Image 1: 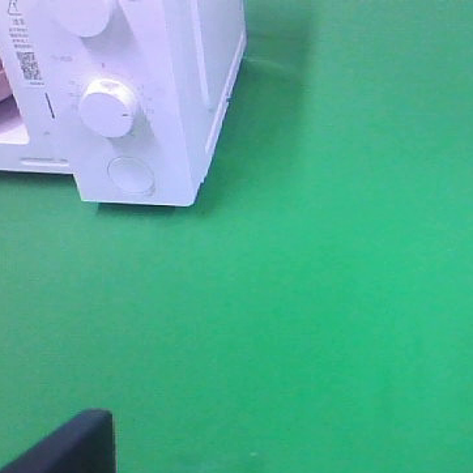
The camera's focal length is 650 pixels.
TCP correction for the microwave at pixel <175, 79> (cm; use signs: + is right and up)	[-8.4, +4.7]
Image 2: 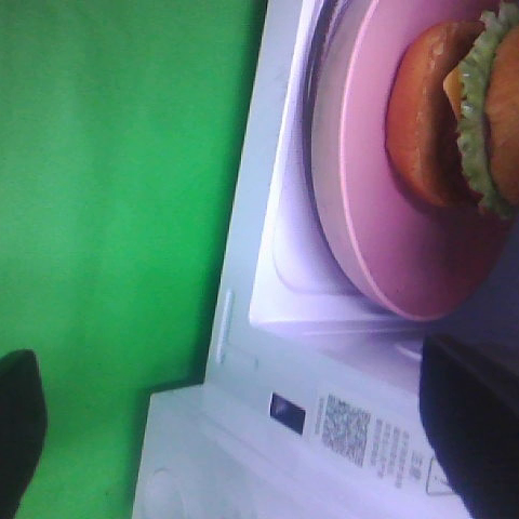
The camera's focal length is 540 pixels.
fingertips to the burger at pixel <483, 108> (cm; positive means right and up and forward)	[+12.4, +3.8, +15.6]
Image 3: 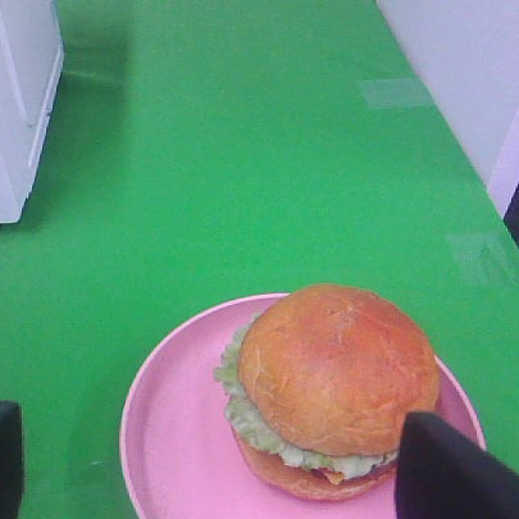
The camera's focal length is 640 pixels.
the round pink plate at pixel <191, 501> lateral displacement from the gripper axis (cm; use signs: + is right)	-1.1
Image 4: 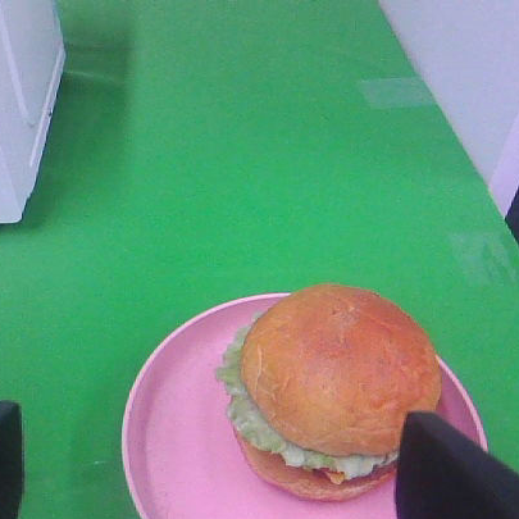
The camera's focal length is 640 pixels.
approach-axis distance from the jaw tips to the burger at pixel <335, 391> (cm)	17.1
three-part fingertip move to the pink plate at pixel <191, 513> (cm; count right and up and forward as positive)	[-1.1, -17.7, +19.1]
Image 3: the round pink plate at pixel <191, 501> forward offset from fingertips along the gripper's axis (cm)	19.8
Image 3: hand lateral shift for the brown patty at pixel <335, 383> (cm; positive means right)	+6.1
